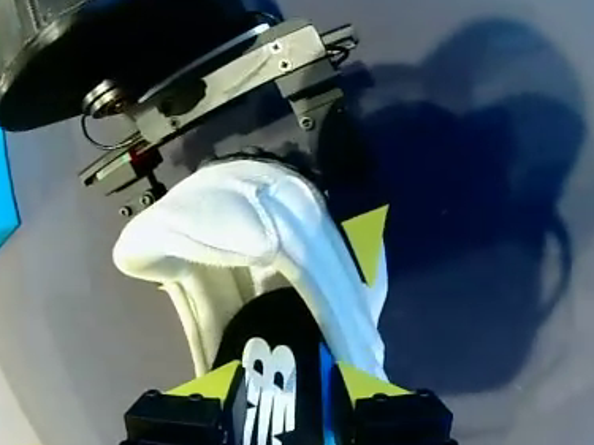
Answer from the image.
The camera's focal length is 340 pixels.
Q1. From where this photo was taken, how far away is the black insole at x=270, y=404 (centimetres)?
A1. approximately 10.7 centimetres

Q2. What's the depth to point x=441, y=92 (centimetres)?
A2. approximately 16.4 centimetres

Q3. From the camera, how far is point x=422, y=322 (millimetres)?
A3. approximately 184 millimetres

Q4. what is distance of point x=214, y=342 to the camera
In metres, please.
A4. approximately 0.126 metres

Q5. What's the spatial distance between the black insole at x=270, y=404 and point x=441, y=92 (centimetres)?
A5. approximately 17.4 centimetres

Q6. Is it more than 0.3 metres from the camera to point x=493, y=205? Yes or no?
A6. no

